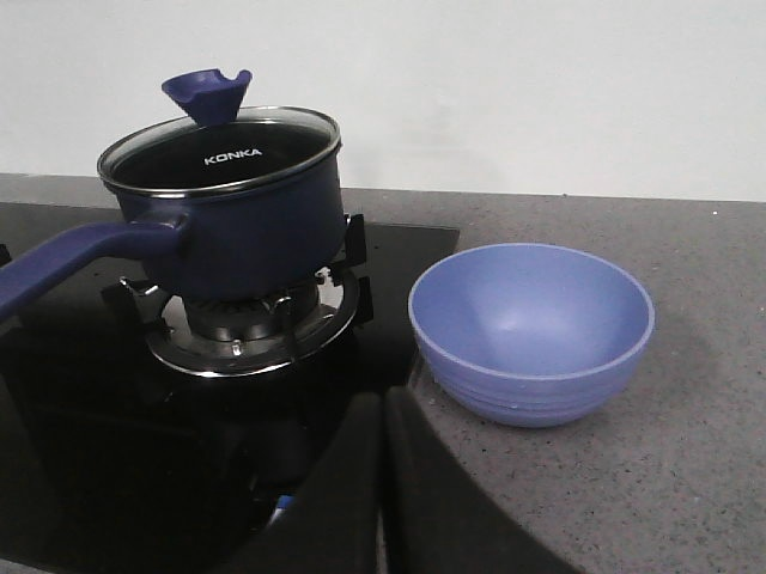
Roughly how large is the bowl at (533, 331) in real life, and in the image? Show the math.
Actual size: about 13.2 cm
Opposite edges: (415, 334), (650, 334)
Size in the image = 650 - 415 = 235 px
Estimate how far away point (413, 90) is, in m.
0.65
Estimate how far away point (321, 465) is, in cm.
8.5
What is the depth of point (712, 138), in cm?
59.7
